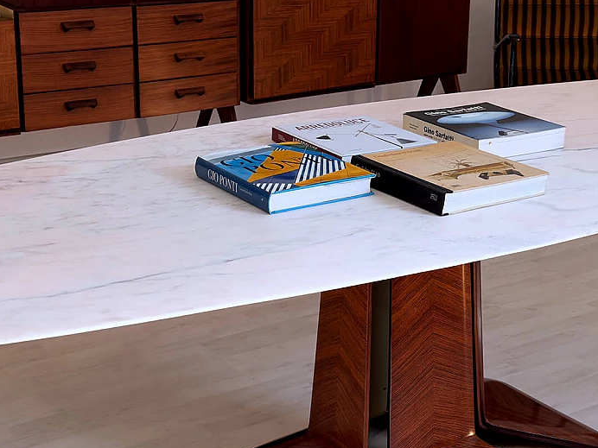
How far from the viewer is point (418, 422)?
205 cm

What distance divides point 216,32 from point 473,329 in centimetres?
218

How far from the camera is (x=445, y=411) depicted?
2078 millimetres

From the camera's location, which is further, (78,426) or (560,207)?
(78,426)

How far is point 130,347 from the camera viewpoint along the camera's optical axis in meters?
2.90

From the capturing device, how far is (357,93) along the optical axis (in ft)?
16.5

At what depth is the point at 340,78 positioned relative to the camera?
4275 millimetres

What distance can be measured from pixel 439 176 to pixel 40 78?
220 cm

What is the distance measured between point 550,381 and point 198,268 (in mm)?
1447

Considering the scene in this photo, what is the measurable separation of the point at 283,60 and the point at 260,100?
174 millimetres

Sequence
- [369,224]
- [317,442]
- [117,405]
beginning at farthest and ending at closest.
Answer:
[117,405]
[317,442]
[369,224]

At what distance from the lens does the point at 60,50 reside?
12.1 feet

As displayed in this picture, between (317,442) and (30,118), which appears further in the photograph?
(30,118)

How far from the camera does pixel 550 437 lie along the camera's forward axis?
7.37 ft

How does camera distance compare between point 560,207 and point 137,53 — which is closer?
point 560,207

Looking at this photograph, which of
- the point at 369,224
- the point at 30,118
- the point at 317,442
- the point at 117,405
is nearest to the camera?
the point at 369,224

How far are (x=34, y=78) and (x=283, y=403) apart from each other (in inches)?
64.5

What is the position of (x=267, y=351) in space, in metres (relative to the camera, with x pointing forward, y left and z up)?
(2.87, 0.08, -0.34)

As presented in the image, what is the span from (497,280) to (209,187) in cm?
169

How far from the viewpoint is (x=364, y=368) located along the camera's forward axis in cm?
200

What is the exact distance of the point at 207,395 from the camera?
2639 millimetres

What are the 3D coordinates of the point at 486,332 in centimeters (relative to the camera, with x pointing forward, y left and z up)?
(298, -52, -30)

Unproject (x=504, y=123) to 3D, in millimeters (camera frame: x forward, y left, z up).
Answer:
(2158, -410, 200)
